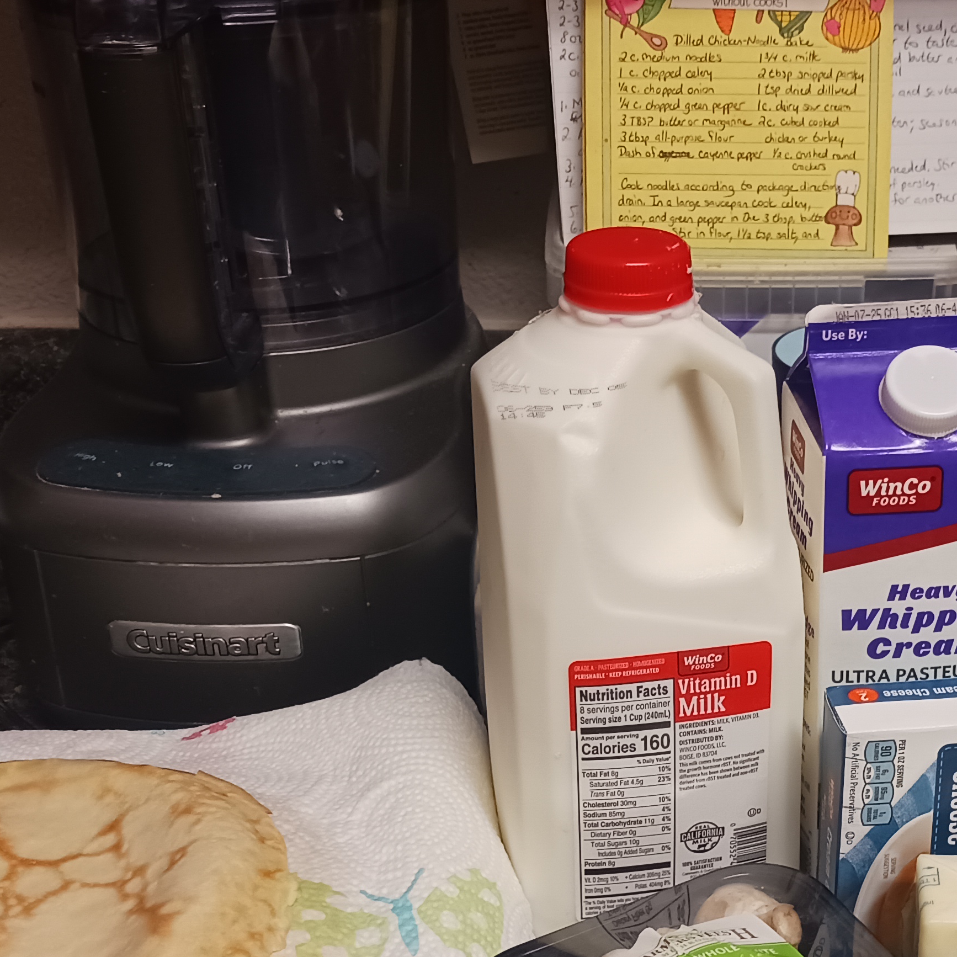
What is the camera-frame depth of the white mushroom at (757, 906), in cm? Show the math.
Edge pixels: (700, 906), (802, 931)
Actual size parallel to the image plane ~ 3.5 cm
Size in pixels = sqrt((802 - 700)**2 + (931 - 906)**2) = 105 px
Focal length ~ 1750 px
Depth = focal length * actual size / size in pixels = 1750 * 3.5 / 105 = 58.3 cm
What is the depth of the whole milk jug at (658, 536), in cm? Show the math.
Edge pixels: (625, 229), (642, 896)
Actual size parallel to the image plane ~ 23.4 cm
Size in pixels = sqrt((642 - 625)**2 + (896 - 229)**2) = 667 px
Depth = focal length * actual size / size in pixels = 1750 * 23.4 / 667 = 61.4 cm
